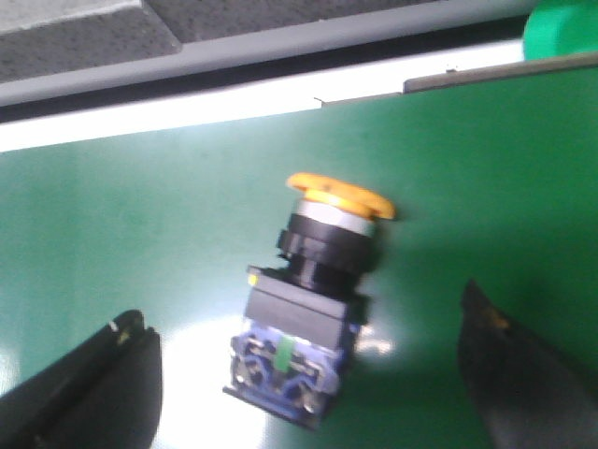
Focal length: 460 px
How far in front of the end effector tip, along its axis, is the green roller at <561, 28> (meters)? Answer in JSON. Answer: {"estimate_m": 0.125}
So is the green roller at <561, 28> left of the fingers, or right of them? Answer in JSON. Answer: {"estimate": "right"}
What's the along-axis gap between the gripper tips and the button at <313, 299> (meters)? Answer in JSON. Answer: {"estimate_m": 0.022}
